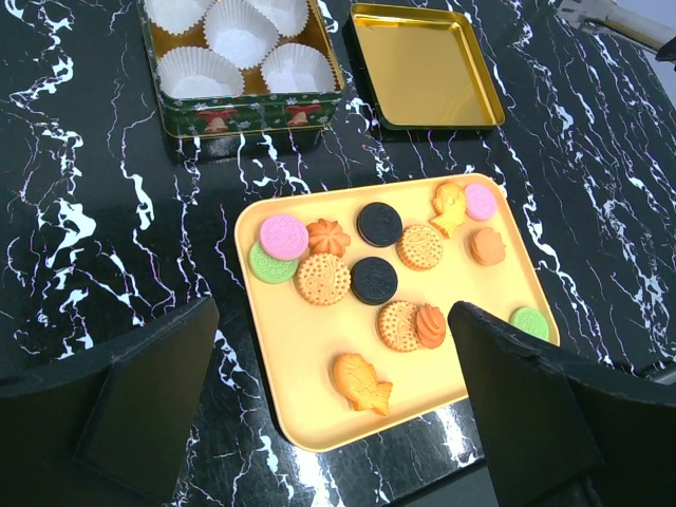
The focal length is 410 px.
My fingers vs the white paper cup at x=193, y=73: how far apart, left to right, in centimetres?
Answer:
14.1 centimetres left.
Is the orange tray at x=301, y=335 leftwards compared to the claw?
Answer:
Yes.
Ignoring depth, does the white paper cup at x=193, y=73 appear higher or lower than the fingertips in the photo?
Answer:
Higher.
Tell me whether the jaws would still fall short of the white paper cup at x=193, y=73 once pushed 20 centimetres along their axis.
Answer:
Yes.
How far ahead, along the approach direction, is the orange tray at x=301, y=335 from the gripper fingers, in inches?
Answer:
3.9 inches.
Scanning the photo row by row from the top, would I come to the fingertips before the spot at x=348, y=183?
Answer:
No.
